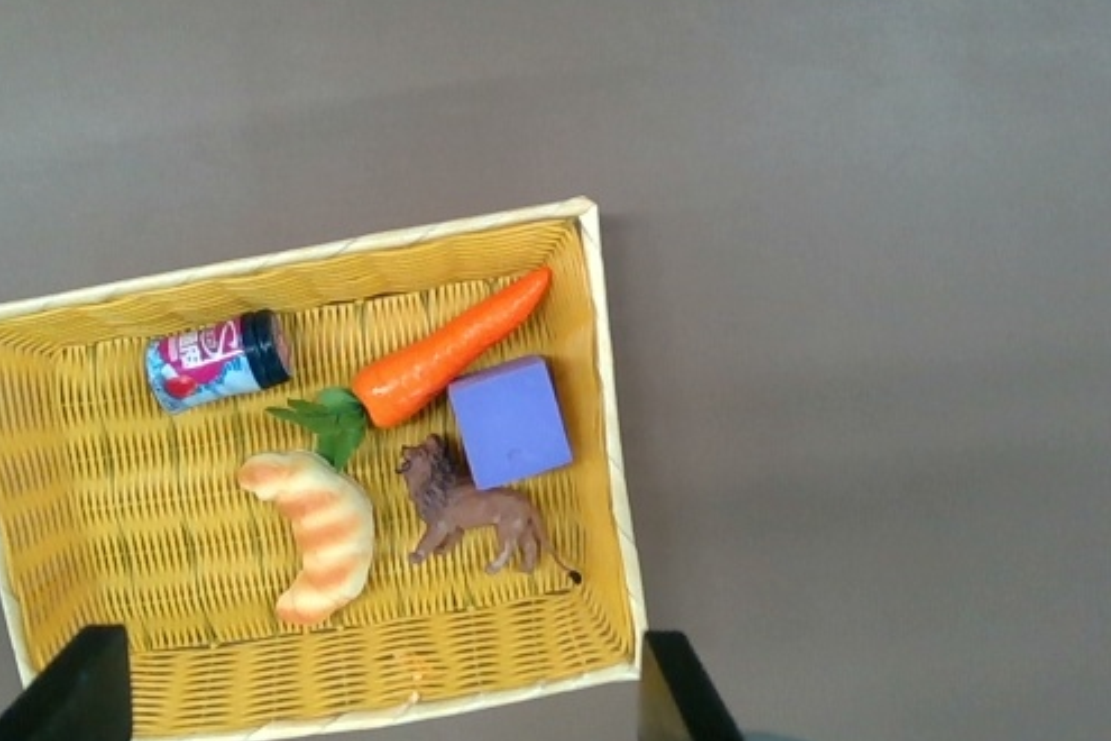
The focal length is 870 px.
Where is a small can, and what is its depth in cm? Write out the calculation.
Position in the image: (216, 360)
Edge pixels: (149, 380), (284, 344)
Apparent size = sqrt((284 - 149)**2 + (380 - 344)**2) = 140 px
True size ~ 8.3 cm
Distance from the camera = focal length * true size / apparent size = 870 * 8.3 / 140 = 51.6 cm
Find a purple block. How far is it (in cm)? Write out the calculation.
Position in the image: (512, 421)
Edge pixels: (494, 367), (527, 479)
Apparent size = sqrt((527 - 494)**2 + (479 - 367)**2) = 117 px
True size ~ 6.8 cm
Distance from the camera = focal length * true size / apparent size = 870 * 6.8 / 117 = 50.6 cm
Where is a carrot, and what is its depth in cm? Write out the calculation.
Position in the image: (447, 351)
Edge pixels: (363, 406), (542, 302)
Apparent size = sqrt((542 - 363)**2 + (406 - 302)**2) = 207 px
True size ~ 12.6 cm
Distance from the camera = focal length * true size / apparent size = 870 * 12.6 / 207 = 53.0 cm
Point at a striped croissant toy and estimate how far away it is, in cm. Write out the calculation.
Position in the image: (315, 537)
Edge pixels: (295, 453), (339, 608)
Apparent size = sqrt((339 - 295)**2 + (608 - 453)**2) = 161 px
True size ~ 10.2 cm
Distance from the camera = focal length * true size / apparent size = 870 * 10.2 / 161 = 55.1 cm
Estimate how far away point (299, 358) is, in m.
0.56
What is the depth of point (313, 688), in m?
0.55
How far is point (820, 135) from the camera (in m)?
0.55
